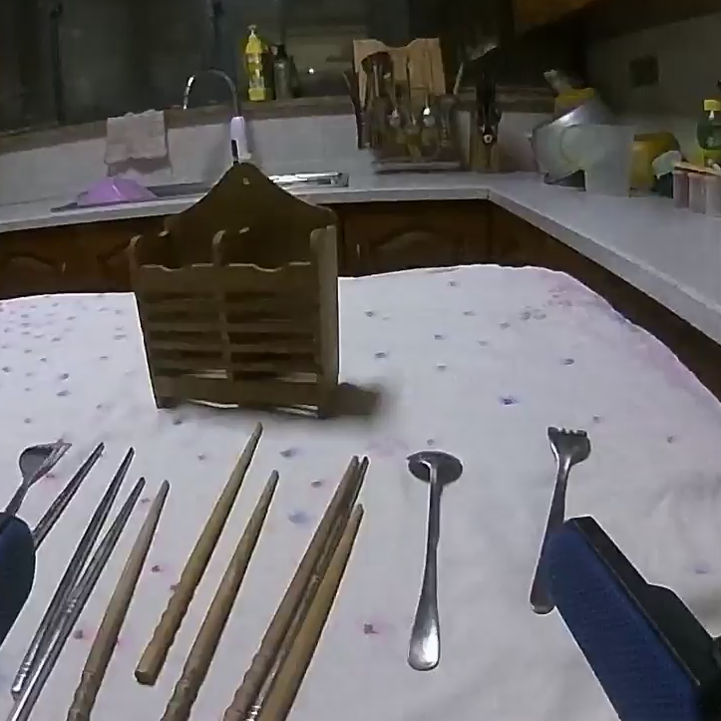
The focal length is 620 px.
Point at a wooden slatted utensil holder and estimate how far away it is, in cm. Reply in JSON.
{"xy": [233, 283], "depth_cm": 43.8}
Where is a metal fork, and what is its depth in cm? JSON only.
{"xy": [571, 446], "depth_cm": 37.0}
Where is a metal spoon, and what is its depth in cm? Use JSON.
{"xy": [438, 468], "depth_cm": 36.7}
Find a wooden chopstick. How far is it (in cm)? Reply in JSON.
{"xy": [101, 652], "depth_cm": 24.1}
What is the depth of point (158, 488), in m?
0.372
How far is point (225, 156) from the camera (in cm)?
195.7
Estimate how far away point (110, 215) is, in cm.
150.3
